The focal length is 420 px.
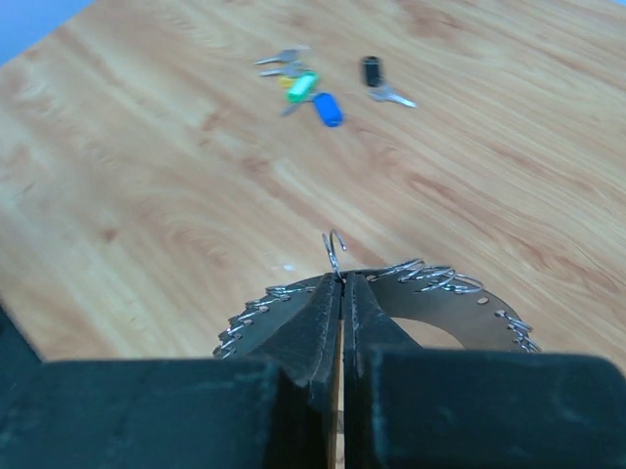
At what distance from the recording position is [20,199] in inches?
19.29

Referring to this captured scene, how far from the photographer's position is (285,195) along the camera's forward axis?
43.2 cm

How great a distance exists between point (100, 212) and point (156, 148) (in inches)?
3.67

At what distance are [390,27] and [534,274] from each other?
1.128 ft

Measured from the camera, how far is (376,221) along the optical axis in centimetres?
40.3

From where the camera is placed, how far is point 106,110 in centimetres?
52.8

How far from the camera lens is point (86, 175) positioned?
0.489 metres

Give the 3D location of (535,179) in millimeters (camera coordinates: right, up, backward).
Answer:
(217, 54, -392)

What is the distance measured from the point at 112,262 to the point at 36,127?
235mm

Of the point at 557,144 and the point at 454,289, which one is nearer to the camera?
the point at 454,289

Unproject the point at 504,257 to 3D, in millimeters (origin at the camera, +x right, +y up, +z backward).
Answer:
(172, -21, -366)

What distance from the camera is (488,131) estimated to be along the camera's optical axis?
424mm

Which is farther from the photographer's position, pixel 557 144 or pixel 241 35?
pixel 241 35

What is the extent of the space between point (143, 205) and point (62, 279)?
10.6cm

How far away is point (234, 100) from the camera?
50.0 cm

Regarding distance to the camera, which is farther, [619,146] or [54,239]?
[54,239]

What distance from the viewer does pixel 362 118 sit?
458mm

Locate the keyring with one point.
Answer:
(440,304)
